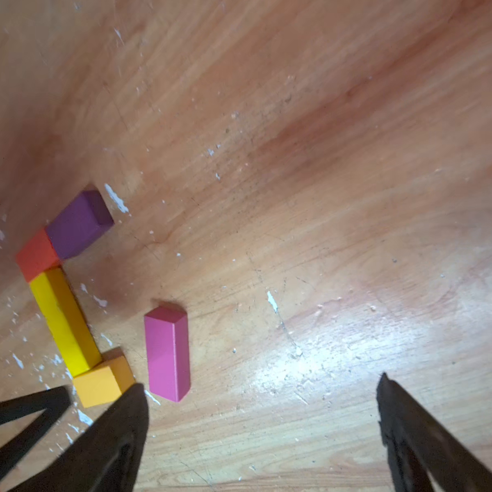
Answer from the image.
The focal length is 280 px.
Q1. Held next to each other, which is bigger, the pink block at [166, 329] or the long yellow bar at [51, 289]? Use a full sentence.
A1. Going by longest dimension, the larger of the pink block at [166, 329] and the long yellow bar at [51, 289] is the long yellow bar.

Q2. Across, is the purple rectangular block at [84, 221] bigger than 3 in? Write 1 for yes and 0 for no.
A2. 0

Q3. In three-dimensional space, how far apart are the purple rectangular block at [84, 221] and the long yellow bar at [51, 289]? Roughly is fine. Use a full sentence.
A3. The real-world distance between the purple rectangular block at [84, 221] and the long yellow bar at [51, 289] is approximately 3 in.

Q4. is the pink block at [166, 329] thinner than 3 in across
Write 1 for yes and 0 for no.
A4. 1

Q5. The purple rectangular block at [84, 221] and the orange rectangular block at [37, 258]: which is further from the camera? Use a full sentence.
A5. Between the purple rectangular block at [84, 221] and the orange rectangular block at [37, 258], the more distant from the lens is the orange rectangular block.

